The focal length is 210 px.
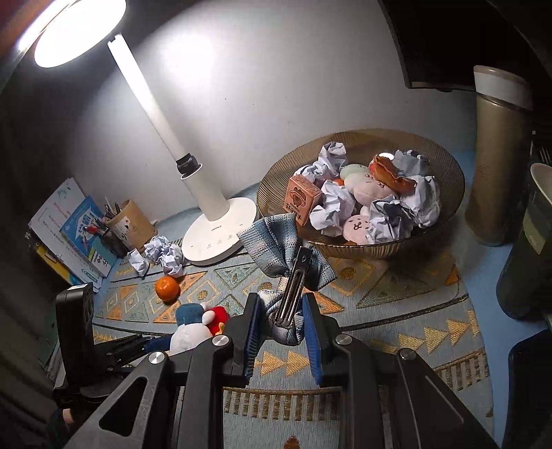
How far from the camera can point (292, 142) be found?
35.4cm

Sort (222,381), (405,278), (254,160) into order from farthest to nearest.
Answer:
(254,160)
(405,278)
(222,381)

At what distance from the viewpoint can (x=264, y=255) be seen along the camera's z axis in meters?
0.127

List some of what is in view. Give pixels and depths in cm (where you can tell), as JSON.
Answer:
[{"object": "pen holder", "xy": [129, 221], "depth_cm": 41.9}, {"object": "little orange box", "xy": [301, 199], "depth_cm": 25.9}, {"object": "blue checked bow hair clip", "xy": [286, 255], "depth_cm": 12.9}, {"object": "tall beige flask", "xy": [497, 155]}]

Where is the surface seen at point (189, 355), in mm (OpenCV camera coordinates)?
(-35, 44, 71)

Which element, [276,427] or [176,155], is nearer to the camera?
[276,427]

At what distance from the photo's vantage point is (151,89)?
269 mm

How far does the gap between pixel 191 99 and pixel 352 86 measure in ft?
0.915

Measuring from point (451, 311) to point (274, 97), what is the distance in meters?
0.385

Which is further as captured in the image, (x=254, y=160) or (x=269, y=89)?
(x=254, y=160)

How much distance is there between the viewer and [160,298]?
32.2 cm

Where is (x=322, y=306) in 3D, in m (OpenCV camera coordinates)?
(0.046, 0.066, 0.216)

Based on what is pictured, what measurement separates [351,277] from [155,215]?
50.4 centimetres

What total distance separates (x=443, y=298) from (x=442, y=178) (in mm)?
148

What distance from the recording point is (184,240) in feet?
1.252

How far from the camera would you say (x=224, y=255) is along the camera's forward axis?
317 mm

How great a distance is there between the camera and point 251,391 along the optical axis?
0.572 feet

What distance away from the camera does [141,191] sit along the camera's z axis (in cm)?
44.4
